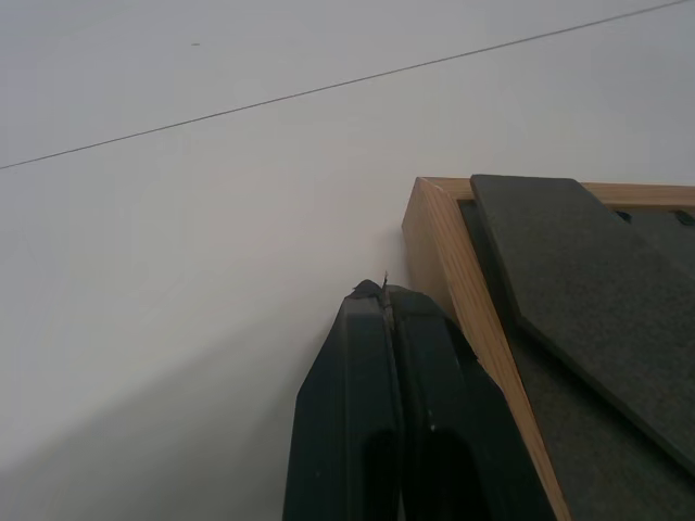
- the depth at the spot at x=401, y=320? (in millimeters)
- It's roughly 74 millimeters from the lens.
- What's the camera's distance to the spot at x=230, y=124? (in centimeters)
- Approximately 14.9 centimeters.
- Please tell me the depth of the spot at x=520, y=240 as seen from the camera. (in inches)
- The depth is 3.7 inches.
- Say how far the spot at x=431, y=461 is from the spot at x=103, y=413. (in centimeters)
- Around 6.9 centimeters, point to point.
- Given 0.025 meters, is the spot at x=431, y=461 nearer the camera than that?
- no
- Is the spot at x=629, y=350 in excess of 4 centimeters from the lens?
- yes
